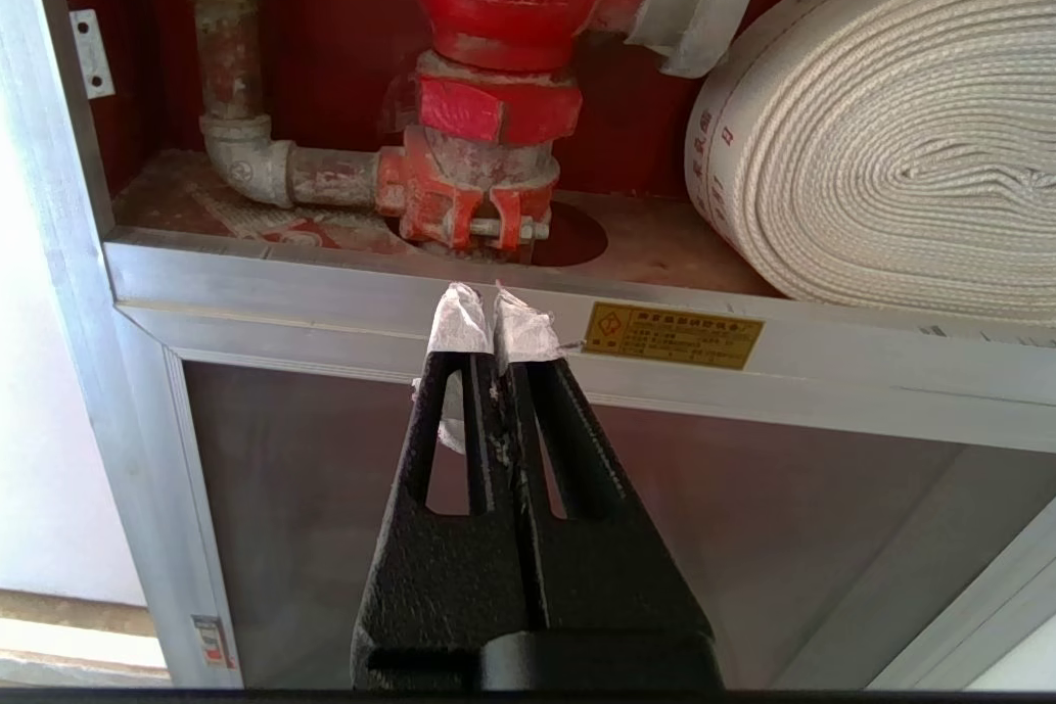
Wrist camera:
Query: How long would the small yellow plate at pixel (673, 334) be if I held it up to a ruler?
Result: Around 8.8 centimeters
Query: What is the distance between the camera and the small yellow plate at pixel (673, 334)?
Result: Around 34.7 centimeters
Query: how far away is the small yellow plate at pixel (673, 334) from the valve at pixel (494, 121)
Result: Around 14.3 centimeters
